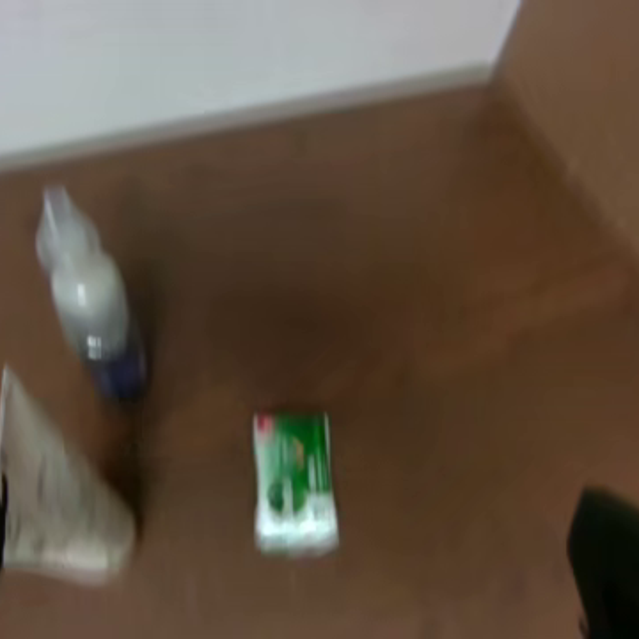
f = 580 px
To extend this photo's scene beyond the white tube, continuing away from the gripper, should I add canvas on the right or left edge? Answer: left
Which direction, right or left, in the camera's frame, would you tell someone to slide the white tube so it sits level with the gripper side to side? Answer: right
